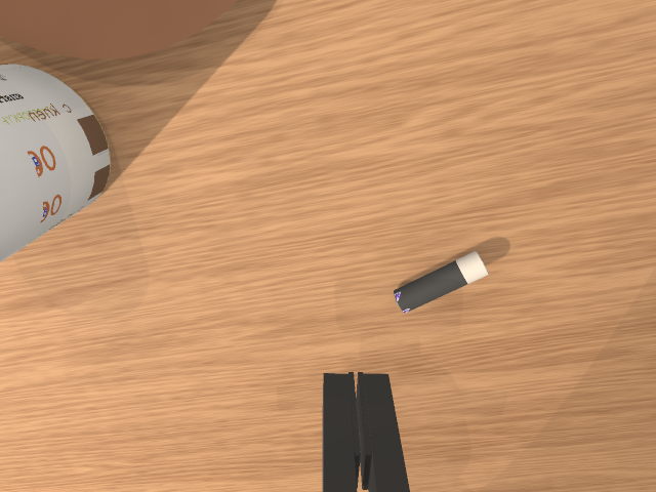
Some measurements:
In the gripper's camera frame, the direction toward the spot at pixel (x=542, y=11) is up.
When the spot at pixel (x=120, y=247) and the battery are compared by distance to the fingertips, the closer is the battery.
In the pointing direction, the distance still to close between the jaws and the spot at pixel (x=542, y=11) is 11.9 centimeters.
